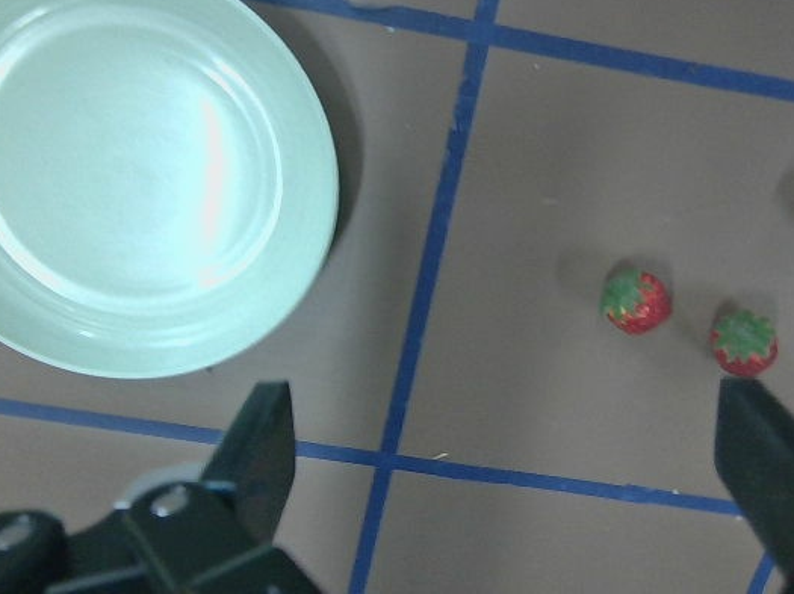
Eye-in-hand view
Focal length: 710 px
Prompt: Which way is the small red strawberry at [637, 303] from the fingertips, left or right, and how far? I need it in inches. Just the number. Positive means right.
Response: 2.9

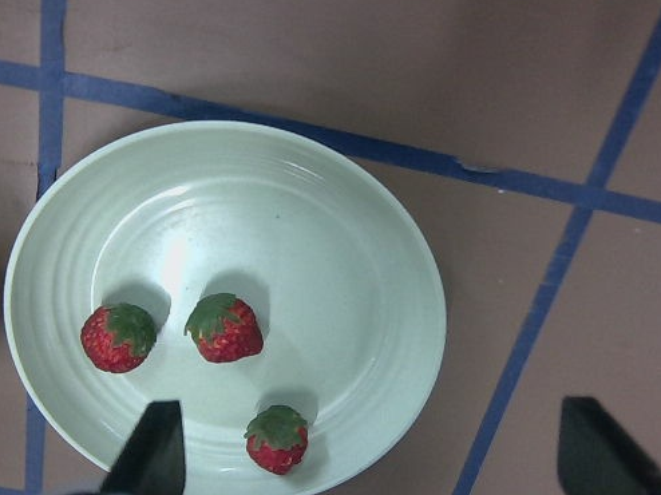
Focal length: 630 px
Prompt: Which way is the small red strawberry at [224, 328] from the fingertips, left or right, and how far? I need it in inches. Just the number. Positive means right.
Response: -2.3

